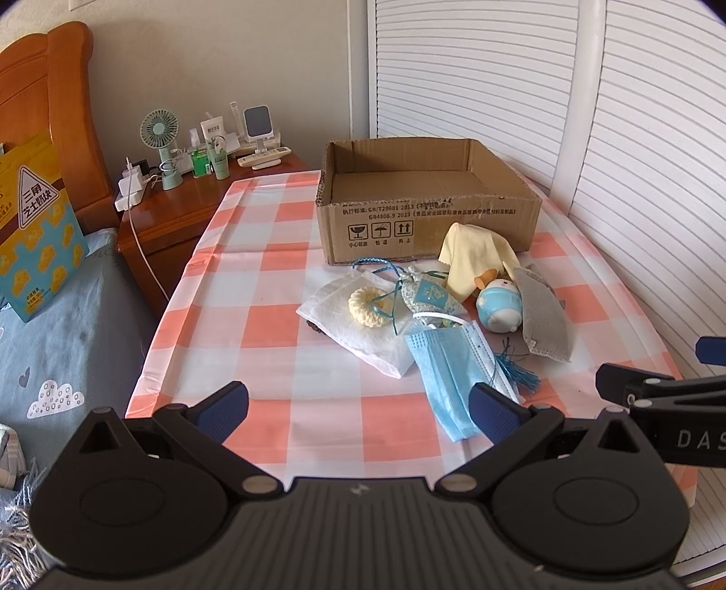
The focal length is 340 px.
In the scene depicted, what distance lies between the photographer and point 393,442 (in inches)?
9.13

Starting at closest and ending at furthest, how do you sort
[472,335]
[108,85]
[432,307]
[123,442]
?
1. [123,442]
2. [472,335]
3. [432,307]
4. [108,85]

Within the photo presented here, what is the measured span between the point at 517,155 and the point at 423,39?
0.418m

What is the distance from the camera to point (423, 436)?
0.766 feet

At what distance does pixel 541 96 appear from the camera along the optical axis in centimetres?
47.7

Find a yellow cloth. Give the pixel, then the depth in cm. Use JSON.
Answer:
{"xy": [477, 259], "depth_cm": 31.2}

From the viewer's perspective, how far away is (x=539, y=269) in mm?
365

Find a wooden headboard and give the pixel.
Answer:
[68,114]

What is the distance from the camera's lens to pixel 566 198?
493 mm

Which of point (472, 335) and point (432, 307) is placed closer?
point (472, 335)

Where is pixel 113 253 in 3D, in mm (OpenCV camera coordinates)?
(-542, -114, 595)

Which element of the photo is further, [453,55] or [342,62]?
[342,62]

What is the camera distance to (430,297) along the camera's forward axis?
0.969 feet

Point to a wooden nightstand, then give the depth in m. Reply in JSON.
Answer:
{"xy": [182, 209], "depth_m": 0.641}

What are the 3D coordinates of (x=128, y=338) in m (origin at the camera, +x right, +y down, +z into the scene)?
(-0.442, 0.065, 0.536)

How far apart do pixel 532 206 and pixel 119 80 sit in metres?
1.058

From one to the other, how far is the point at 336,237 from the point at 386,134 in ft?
2.746

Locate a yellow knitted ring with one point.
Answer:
(366, 305)

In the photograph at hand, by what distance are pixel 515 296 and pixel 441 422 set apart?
13.2 centimetres

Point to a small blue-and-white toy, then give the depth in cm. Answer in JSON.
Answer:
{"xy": [499, 309], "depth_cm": 27.9}

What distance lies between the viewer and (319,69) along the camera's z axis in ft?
2.936

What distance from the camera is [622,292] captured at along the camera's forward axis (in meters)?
0.330

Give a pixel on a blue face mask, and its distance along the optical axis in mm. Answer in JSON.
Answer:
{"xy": [449, 368], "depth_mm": 235}
